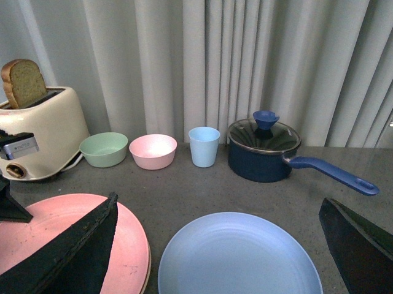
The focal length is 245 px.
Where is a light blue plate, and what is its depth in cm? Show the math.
Position in the image: (239, 257)
Opposite edges: (163, 252), (306, 252)
Span in the image = 306 - 163 = 143 px
Physical span ≈ 21.4 cm
Depth = focal length × physical span / span in the image = 245 × 21.4 / 143 = 36.7 cm
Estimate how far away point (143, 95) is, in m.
0.662
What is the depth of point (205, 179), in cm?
56.5
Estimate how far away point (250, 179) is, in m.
0.565
